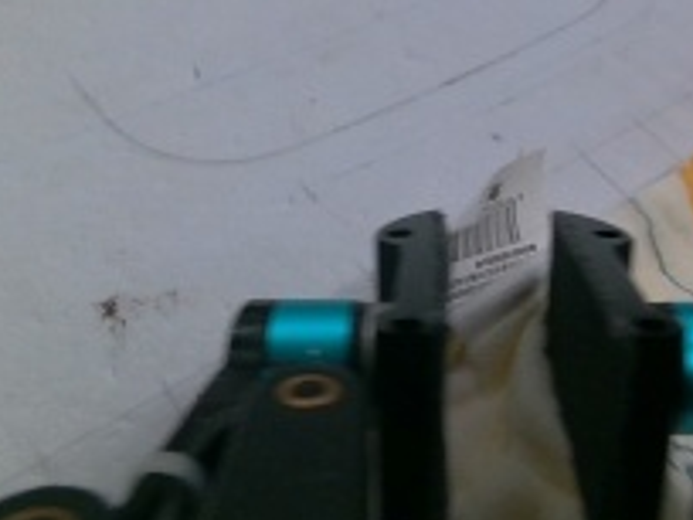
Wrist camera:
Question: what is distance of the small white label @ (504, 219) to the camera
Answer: 107 mm.

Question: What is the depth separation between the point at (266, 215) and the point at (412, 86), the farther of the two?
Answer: 24 mm.

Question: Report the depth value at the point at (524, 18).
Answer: 181 mm.

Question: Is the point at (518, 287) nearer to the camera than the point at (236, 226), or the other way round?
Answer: The point at (518, 287).

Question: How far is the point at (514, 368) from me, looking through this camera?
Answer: 97 mm.

